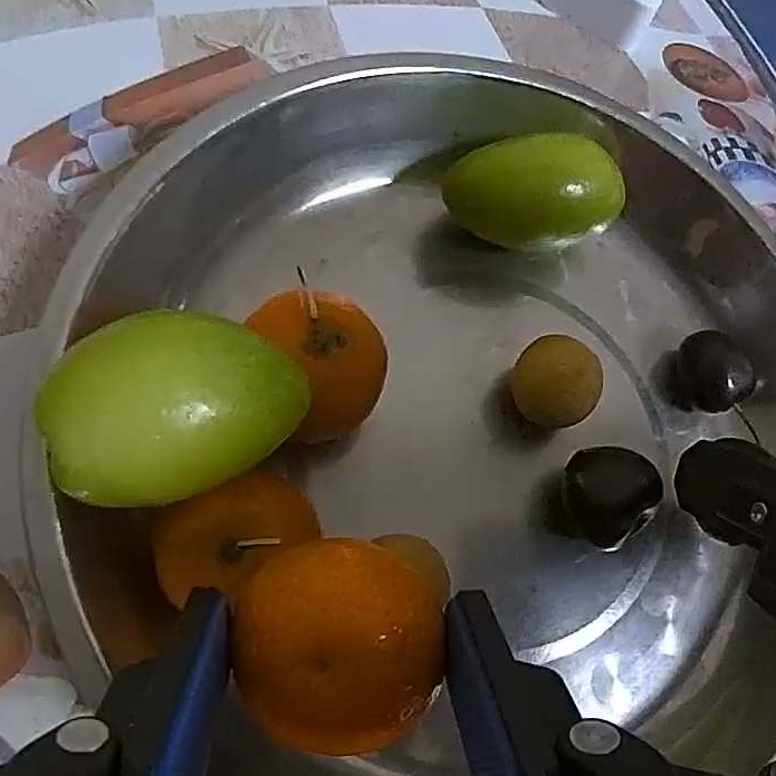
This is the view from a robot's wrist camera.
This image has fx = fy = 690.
Set the gripper width for the green mango near [159, 408]: how wide is it? Answer in meters.
0.036 m
between the steel bowl and the orange near [338, 654] which is further from camera
the steel bowl
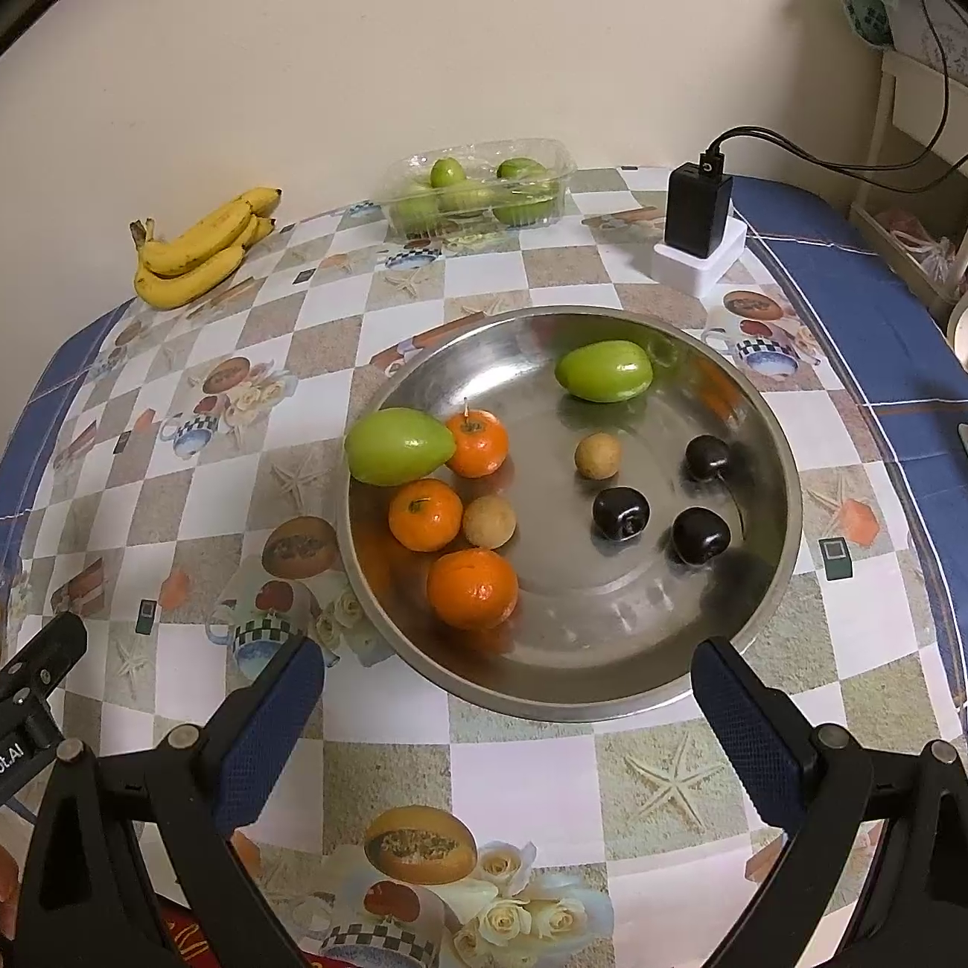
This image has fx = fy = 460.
Set the gripper width for the small tan round fruit near [488, 526]: how wide is it? Answer in meters.
0.026 m
